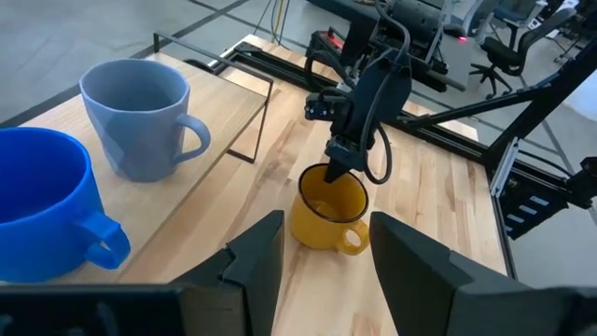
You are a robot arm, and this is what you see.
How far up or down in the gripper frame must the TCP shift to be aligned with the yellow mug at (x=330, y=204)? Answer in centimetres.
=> The TCP, moving up or down in the gripper's frame to center on the yellow mug at (x=330, y=204), needs to go 18.9 cm down.
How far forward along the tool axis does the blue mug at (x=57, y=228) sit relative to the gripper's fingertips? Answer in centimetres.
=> Estimated 6.6 cm.
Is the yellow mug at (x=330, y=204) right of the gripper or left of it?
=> It's right for the yellow mug at (x=330, y=204).
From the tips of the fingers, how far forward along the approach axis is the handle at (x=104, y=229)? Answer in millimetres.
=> 70 mm.
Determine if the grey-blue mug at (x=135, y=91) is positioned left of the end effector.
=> Yes
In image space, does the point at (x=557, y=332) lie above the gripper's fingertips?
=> No.
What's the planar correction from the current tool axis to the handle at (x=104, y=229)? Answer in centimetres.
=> Aligning the claw with the handle at (x=104, y=229) in the tool frame takes 13.6 cm left and 4.5 cm down.
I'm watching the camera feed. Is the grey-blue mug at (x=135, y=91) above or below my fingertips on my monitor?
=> The grey-blue mug at (x=135, y=91) appears above the fingertips in the photo.
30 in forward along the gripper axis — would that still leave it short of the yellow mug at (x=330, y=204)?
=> No
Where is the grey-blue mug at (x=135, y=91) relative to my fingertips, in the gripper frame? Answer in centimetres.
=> The fingertips will meet the grey-blue mug at (x=135, y=91) after a gripper-frame move of 17.3 cm left, 2.8 cm up and 20.6 cm forward.
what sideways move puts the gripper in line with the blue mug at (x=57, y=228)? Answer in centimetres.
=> Roughly 16.3 cm left for the blue mug at (x=57, y=228).
